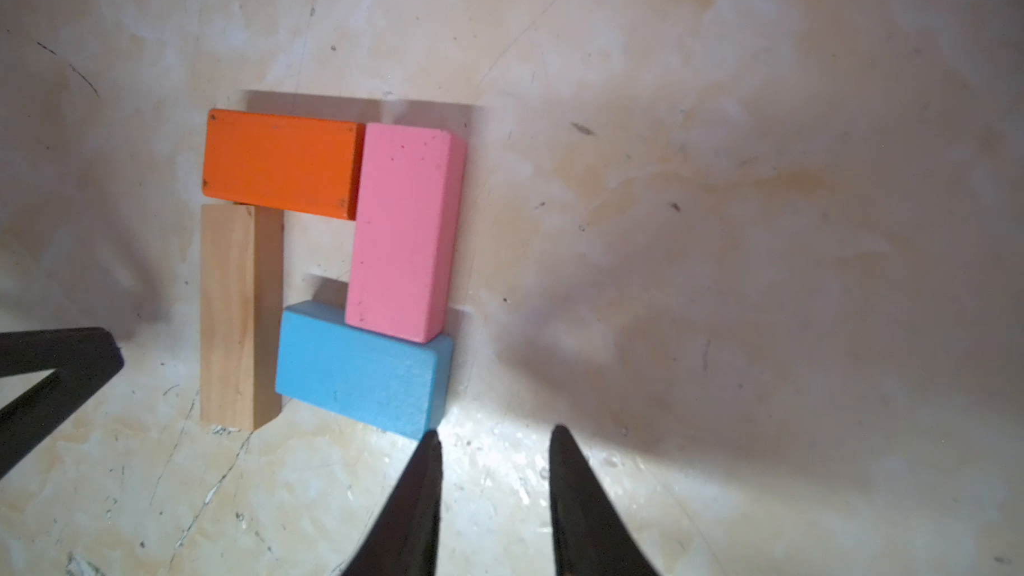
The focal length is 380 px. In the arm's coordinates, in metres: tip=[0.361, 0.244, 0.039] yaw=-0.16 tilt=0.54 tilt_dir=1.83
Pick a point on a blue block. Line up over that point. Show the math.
Blue block: at (360, 372)
Where the gripper would land: (511, 410)
Offset right in the picture ≈ -0.047 m
Offset up in the picture ≈ 0.012 m
Picture right, in the arm's axes = (cos(yaw), sin(yaw)) = (cos(-0.16), sin(-0.16)) = (0.987, -0.159)
Picture up, in the arm's axes = (-sin(yaw), cos(yaw)) = (0.159, 0.987)
Move = offset right × picture right + offset up × picture up = -0.047 × (0.987, -0.159) + 0.012 × (0.159, 0.987) = (-0.044, 0.019) m
New position = tip + move = (0.361, 0.244) + (-0.044, 0.019) = (0.317, 0.263) m
Length of the move = √((-0.044)² + 0.019²) = 0.048 m
Lined up already (within 0.02 m)? 0.048 ≥ 0.02, so no
